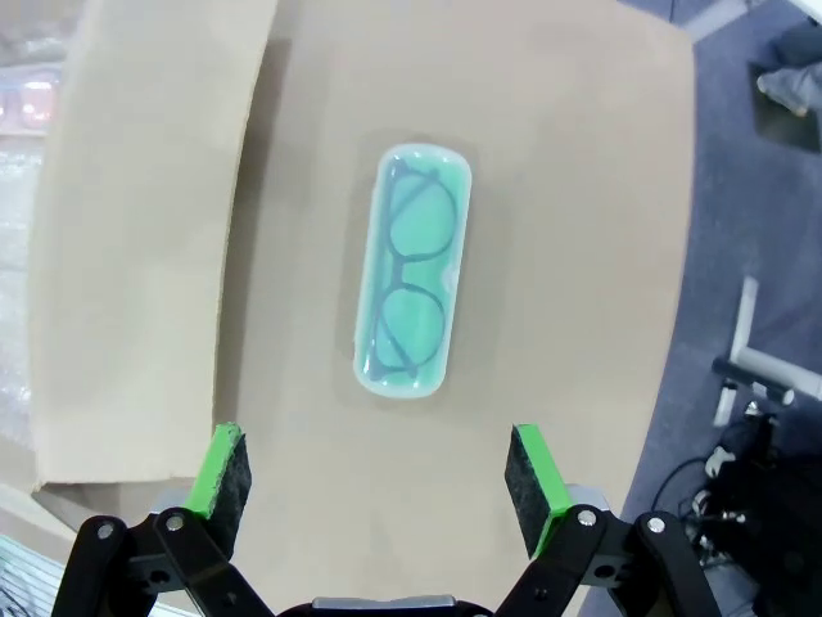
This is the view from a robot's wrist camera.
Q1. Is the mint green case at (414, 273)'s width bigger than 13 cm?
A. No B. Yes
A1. A.

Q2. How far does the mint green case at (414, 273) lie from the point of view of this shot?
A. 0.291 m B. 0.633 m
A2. A.

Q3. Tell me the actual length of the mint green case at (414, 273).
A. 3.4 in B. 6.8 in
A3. B.

